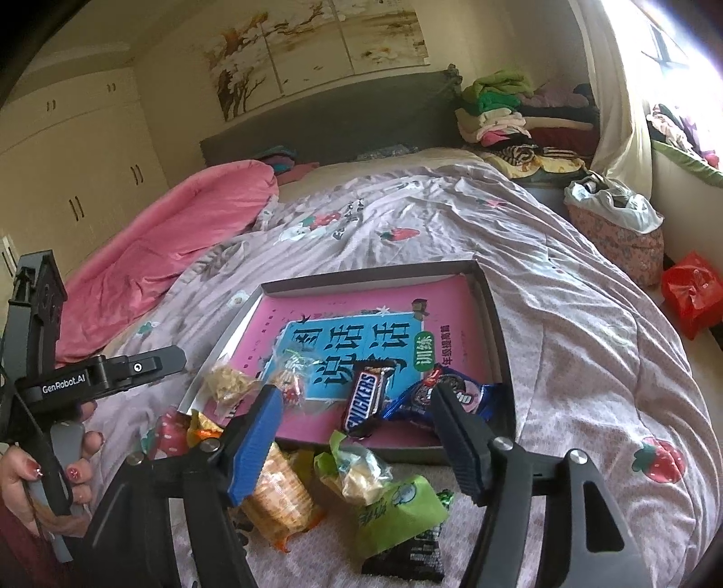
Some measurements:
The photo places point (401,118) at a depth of 1.578 m.
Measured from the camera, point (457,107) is 1.451 m away.
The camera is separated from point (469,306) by 0.282 m.
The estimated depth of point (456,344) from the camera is 0.253 m.
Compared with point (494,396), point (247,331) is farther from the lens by 0.168 m.
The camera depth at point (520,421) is 0.185 m.
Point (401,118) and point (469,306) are 1.908 m apart.
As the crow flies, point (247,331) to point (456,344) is 0.260 m.
